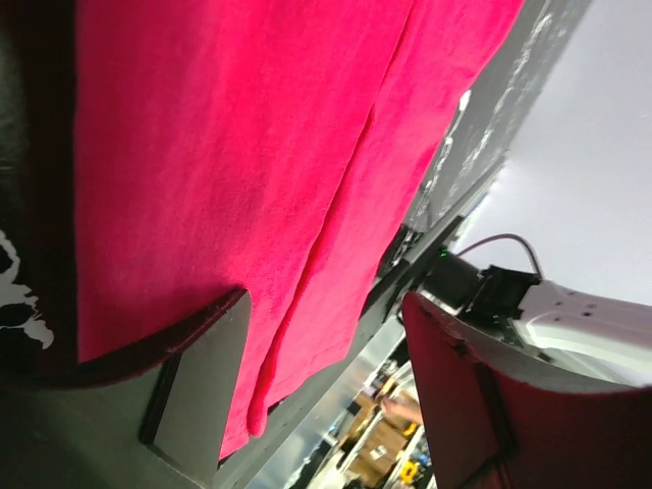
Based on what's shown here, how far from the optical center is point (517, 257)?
2.564ft

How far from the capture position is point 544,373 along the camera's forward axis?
0.245 feet

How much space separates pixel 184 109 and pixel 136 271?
4.1 cm

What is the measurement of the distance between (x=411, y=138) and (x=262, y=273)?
0.102 metres

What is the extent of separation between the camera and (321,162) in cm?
13.8

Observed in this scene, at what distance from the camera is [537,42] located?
0.356 meters

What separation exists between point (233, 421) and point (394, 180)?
0.153 meters

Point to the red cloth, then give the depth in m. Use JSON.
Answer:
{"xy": [225, 153], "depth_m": 0.098}

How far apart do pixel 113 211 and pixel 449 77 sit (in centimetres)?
16.7

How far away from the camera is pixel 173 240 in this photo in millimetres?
99

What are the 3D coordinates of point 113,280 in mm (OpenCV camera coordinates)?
(-49, 7, 90)

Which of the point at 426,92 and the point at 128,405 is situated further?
the point at 426,92

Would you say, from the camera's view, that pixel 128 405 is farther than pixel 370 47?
No

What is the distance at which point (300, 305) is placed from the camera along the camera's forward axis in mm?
196

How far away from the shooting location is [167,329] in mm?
100

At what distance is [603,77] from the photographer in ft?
1.847

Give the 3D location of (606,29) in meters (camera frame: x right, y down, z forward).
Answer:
(0.379, -0.298, 0.534)

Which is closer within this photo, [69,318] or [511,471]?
[511,471]
